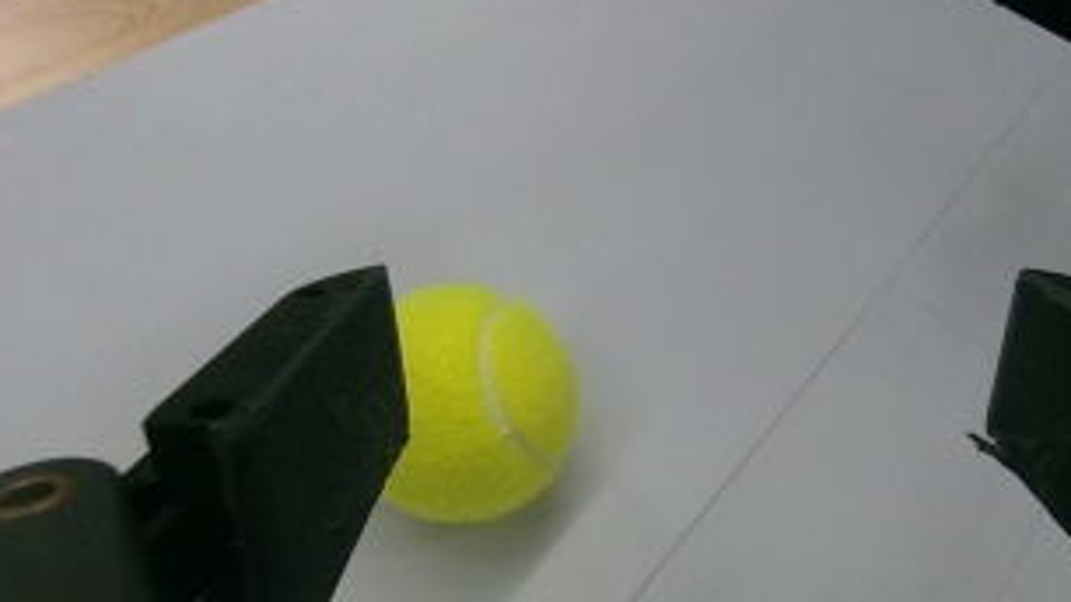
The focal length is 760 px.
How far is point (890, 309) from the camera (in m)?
0.31
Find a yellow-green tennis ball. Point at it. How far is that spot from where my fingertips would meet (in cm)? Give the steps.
Where the fingertips would meet: at (684, 344), depth ≈ 10.8 cm
Yellow-green tennis ball: at (488, 369), depth ≈ 19.0 cm
Ahead = object depth - fingertip depth = 19.0 - 10.8 = 8.2 cm
Right of the fingertips ≈ -4.5 cm
Down from the fingertips ≈ 0.2 cm
Distance = √(ahead² + right² + down²) = √(8.2² + (-4.5)² + 0.2²) = 9.4 cm
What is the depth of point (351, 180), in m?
0.29
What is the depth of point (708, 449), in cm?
25.9
